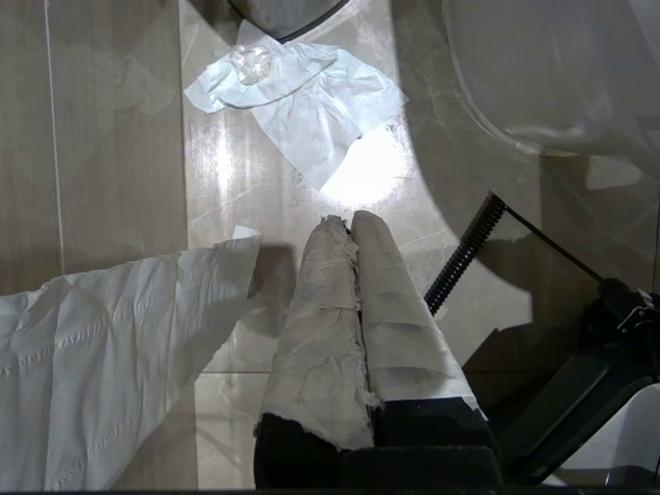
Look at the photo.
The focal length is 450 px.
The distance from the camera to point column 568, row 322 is 59 cm.
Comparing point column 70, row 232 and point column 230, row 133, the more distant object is point column 230, row 133.
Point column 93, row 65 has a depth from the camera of 35 cm.
